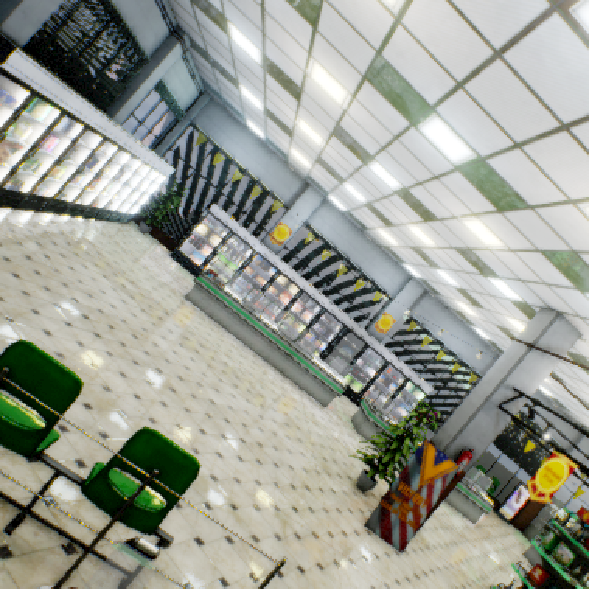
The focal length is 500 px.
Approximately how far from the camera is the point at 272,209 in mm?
17962

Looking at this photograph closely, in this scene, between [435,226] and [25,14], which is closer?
[25,14]

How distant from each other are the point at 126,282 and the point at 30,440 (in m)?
7.71

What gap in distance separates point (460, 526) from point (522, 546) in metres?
6.59

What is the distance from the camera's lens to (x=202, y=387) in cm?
824

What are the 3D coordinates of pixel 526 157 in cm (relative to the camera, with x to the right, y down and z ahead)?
(255, -150, 520)

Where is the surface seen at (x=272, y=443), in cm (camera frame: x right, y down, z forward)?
(-31, 246, 820)

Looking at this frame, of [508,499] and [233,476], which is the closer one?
[233,476]

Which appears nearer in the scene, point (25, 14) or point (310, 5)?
point (310, 5)

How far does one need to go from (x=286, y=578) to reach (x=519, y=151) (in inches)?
201

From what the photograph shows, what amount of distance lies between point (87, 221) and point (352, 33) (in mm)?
9128

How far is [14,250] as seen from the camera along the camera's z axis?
781 centimetres

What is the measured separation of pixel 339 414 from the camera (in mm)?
14291

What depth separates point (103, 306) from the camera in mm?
8336

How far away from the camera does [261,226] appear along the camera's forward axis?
18.1 metres

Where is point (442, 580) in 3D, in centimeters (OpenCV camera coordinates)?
(253, 486, 807)

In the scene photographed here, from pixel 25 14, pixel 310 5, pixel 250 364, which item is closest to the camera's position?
pixel 310 5

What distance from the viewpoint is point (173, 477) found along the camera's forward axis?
10.6 feet

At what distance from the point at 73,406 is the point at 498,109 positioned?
17.0ft

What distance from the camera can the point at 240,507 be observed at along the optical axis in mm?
5645

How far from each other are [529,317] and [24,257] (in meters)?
9.75

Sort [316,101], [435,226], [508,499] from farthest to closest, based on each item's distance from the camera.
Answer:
1. [508,499]
2. [435,226]
3. [316,101]

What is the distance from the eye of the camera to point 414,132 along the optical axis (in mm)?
6985
